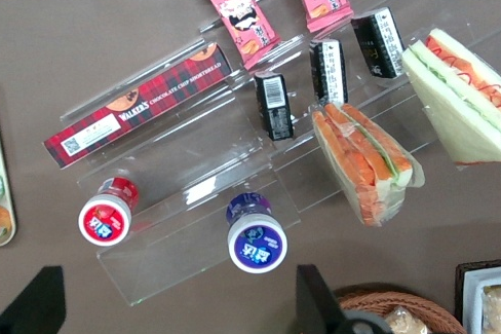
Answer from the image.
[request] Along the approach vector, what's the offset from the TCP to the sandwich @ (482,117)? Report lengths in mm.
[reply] 204 millimeters
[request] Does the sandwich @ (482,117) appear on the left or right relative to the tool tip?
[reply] right
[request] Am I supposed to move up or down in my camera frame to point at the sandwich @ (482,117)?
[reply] up
